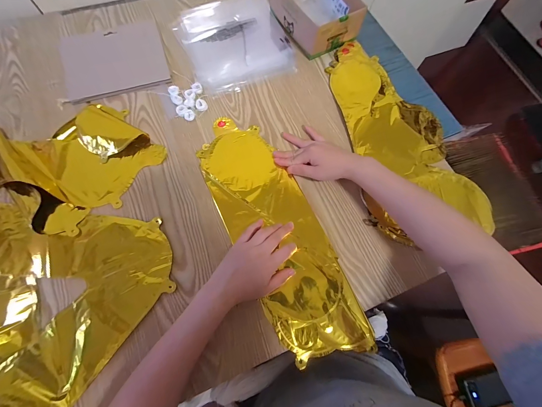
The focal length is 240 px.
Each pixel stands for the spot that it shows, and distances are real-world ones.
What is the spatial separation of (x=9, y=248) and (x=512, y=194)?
1164 millimetres

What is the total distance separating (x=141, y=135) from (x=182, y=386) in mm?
399

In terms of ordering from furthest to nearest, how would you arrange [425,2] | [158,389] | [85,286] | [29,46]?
[425,2]
[29,46]
[85,286]
[158,389]

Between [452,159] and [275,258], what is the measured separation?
70.3cm

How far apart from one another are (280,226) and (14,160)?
0.446 m

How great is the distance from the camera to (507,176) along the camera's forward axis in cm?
71.4

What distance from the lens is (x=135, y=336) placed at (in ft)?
1.116

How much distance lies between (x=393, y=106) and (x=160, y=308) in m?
0.542

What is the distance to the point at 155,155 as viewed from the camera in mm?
433

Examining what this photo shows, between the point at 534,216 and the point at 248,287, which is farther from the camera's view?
the point at 534,216

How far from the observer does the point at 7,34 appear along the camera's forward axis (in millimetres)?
518

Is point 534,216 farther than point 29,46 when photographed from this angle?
Yes

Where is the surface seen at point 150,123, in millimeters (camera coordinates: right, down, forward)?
(-228, -152, 455)

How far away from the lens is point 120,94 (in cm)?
47.6

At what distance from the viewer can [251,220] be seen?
399 millimetres

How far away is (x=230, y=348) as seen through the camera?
34.1 centimetres

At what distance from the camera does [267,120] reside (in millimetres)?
466

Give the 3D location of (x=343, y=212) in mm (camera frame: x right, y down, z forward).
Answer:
(125, 15, 413)

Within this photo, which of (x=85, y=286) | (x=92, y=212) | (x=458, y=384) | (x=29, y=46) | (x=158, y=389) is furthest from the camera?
(x=458, y=384)

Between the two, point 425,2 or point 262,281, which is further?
point 425,2

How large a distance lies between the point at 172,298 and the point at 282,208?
0.219 metres

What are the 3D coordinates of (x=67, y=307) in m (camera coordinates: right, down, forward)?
(-0.293, 0.150, 0.346)

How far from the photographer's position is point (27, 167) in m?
0.400
